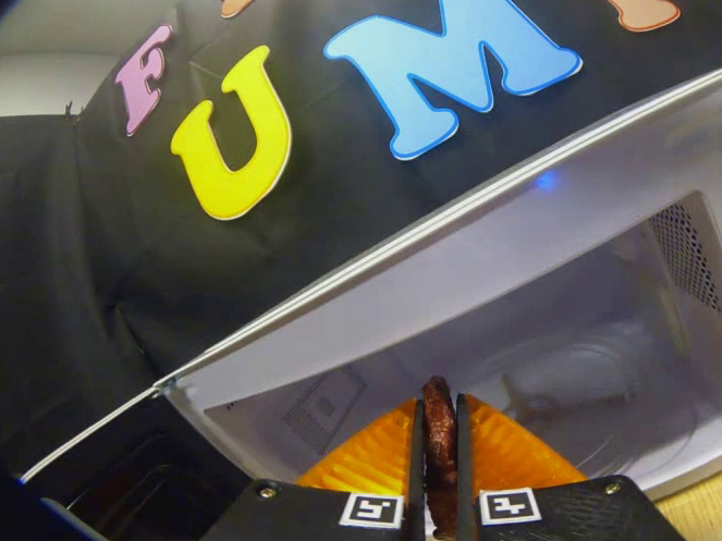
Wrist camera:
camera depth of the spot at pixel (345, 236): 54.7 cm
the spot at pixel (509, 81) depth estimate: 41.0 cm
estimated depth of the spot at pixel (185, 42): 63.3 cm
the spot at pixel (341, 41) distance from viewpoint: 48.5 cm
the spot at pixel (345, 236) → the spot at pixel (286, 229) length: 10.8 cm
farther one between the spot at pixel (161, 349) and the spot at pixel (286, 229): the spot at pixel (161, 349)
